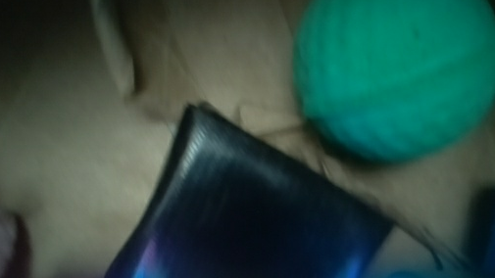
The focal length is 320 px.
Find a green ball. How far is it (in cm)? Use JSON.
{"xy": [400, 47], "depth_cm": 5.2}
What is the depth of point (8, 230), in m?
0.076
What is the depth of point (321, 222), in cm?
6.3
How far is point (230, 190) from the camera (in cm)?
6.3
